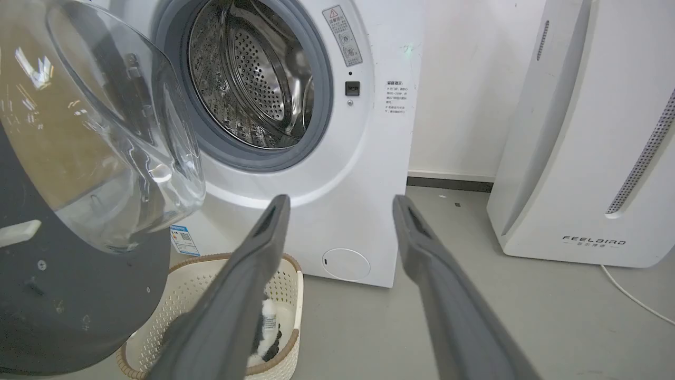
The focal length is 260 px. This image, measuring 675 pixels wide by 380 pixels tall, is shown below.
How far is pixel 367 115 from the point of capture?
0.419 meters

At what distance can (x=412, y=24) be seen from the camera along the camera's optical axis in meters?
0.328

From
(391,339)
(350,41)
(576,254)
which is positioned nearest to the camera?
(350,41)

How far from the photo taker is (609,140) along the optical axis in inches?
18.83

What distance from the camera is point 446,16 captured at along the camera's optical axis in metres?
0.721

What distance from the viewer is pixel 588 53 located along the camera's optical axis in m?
0.427

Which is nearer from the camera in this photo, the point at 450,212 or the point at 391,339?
the point at 391,339

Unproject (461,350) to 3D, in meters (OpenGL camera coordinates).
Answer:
(0.027, -0.036, -0.056)

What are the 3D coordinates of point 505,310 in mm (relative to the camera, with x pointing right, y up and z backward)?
(382, -279, -583)

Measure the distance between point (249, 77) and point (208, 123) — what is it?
0.329 m

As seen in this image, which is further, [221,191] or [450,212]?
[450,212]

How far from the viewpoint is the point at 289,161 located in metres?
0.501

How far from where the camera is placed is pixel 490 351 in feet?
0.180

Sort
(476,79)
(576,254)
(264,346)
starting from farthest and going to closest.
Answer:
(476,79)
(576,254)
(264,346)

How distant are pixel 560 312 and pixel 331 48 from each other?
2.393 feet

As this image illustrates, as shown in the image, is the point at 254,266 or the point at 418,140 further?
the point at 418,140

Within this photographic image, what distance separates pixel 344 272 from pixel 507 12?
0.809m

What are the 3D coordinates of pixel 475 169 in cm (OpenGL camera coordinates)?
(49.6, 6.5, -93.0)

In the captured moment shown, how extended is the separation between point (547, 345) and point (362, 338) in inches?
14.79

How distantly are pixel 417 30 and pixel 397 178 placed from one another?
0.723ft

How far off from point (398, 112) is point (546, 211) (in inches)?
18.58

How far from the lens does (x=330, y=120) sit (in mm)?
443

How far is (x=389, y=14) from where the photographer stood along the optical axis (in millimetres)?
328
